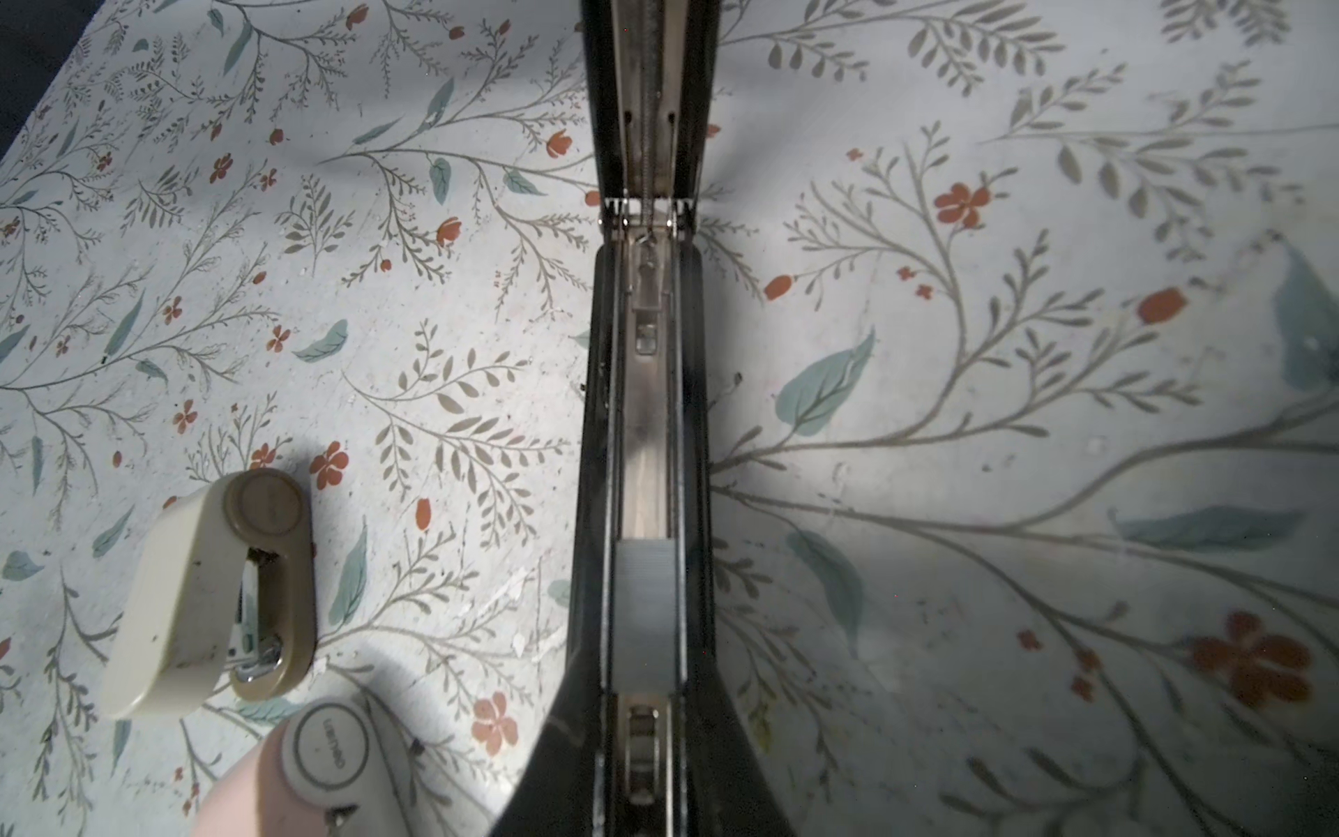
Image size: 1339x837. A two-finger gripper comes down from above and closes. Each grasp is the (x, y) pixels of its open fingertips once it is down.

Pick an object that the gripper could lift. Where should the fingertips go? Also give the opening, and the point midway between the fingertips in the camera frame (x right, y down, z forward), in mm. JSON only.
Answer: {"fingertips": [[252, 740], [266, 447]], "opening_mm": 87, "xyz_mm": [-126, 53, 154]}

